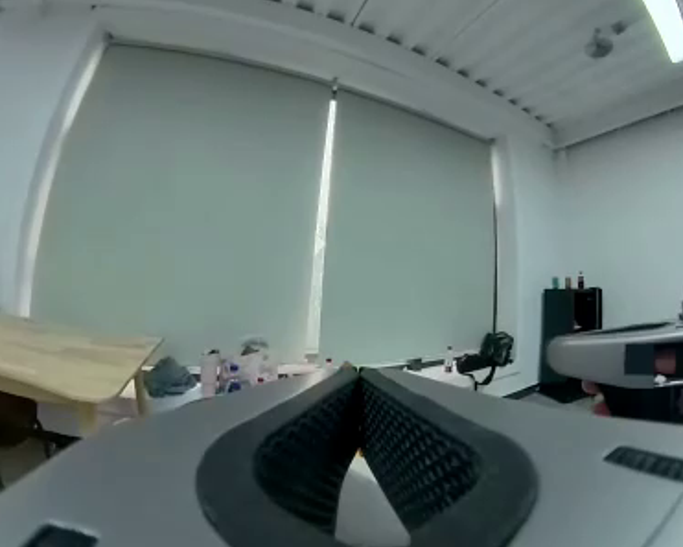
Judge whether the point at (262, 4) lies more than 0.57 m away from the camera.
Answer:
yes
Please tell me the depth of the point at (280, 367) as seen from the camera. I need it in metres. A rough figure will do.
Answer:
1.8 m
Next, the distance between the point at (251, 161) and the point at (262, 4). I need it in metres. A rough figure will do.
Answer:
1.1 m
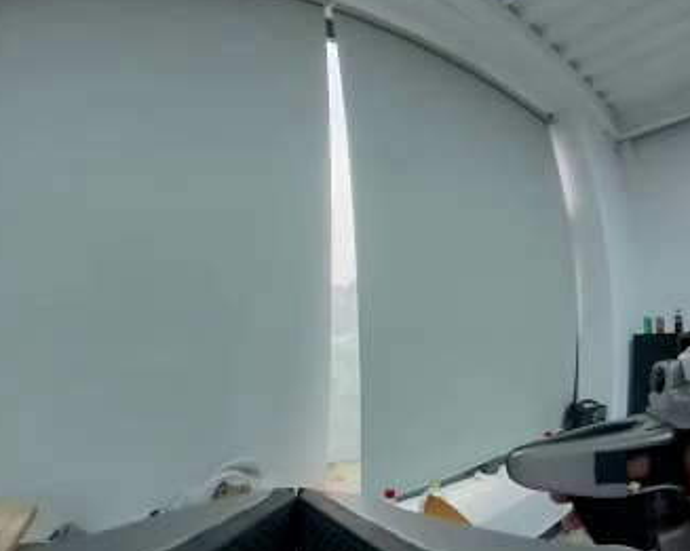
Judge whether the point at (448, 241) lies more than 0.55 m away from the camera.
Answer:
yes
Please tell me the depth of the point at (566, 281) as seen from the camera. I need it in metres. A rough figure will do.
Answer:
1.9 m
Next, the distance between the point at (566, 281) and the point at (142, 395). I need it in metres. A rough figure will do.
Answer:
2.3 m
